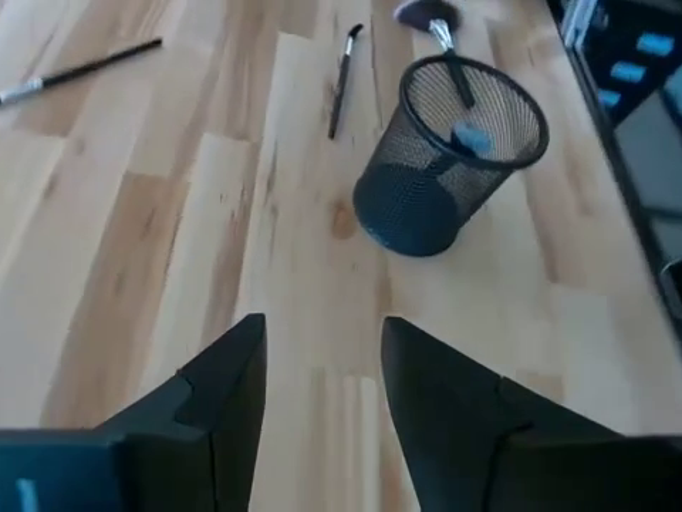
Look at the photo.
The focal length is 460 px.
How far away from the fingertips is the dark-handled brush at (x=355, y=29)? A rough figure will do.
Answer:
about 42 centimetres
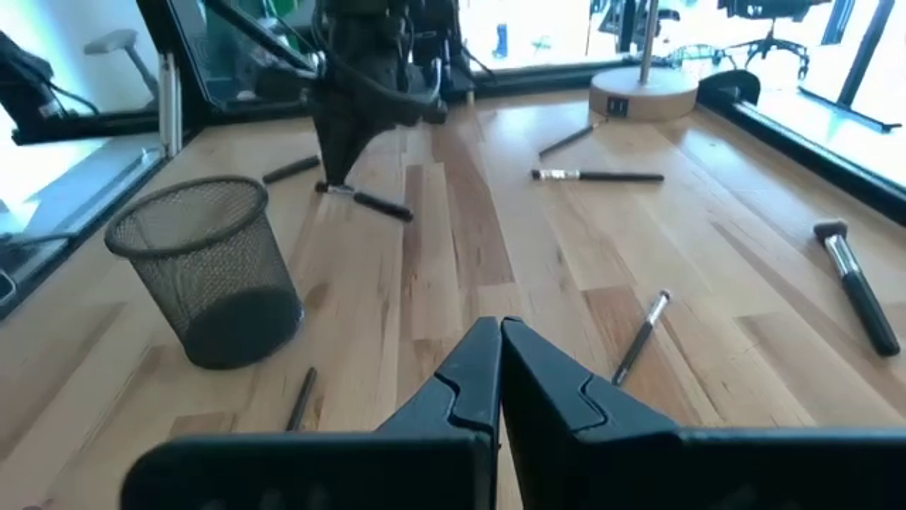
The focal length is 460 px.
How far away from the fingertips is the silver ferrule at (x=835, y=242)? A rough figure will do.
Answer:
about 36 centimetres
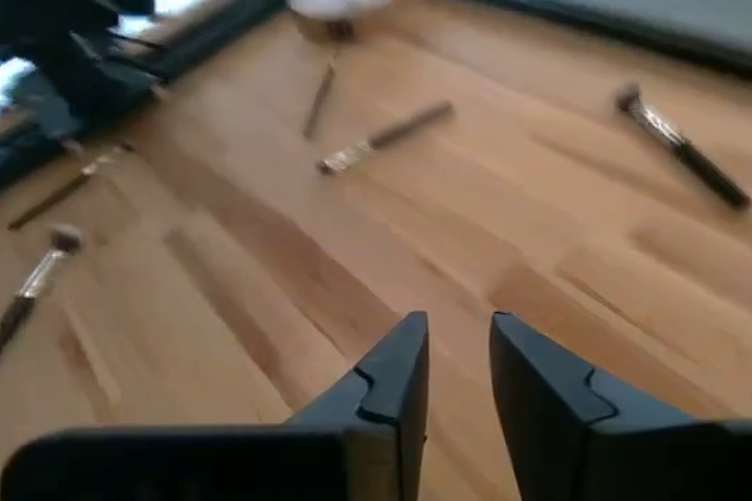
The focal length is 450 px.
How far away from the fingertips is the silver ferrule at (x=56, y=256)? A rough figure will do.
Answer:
about 43 centimetres
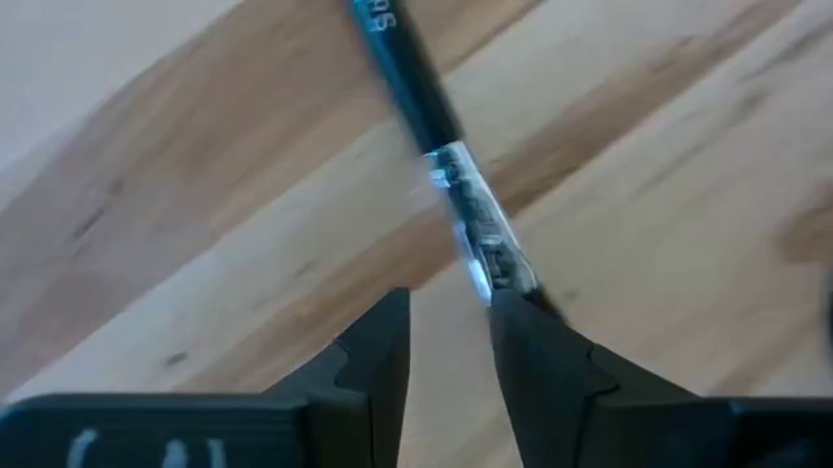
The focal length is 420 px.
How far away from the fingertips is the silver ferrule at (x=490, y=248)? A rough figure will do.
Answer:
about 2 centimetres
